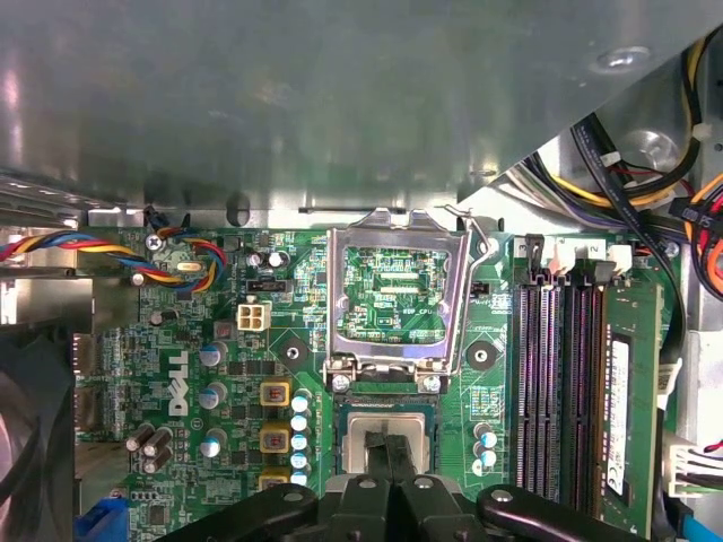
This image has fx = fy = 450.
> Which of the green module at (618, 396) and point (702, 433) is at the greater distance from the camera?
Point (702, 433)
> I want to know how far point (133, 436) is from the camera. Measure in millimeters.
171 mm
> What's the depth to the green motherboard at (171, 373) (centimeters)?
18.0 cm
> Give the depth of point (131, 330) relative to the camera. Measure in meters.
0.180 m
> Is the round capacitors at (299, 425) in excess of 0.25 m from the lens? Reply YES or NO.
NO
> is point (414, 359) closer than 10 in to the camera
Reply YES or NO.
YES
